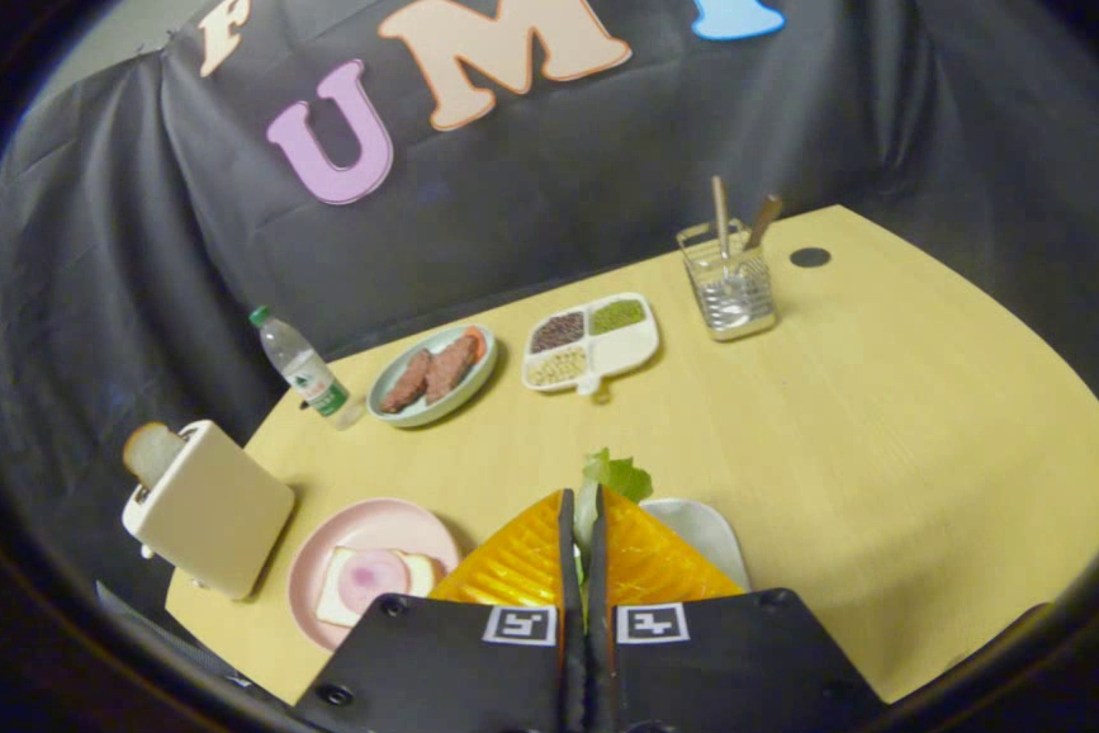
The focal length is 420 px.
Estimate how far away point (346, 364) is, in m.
0.768
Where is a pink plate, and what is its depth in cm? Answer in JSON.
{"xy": [373, 524], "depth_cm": 33.0}
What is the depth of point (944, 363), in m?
0.269
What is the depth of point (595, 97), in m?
0.594
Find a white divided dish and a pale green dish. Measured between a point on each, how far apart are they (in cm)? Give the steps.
White divided dish: at (615, 353), depth ≈ 45.5 cm
Pale green dish: at (424, 412), depth ≈ 45.7 cm
Offset in the image plane ≈ 23.9 cm
Depth offset = 45.7 − 45.5 = 0.2 cm
Distance = √(offset in the image plane² + depth offset²) = √(23.9² + 0.2²) = 23.9 cm
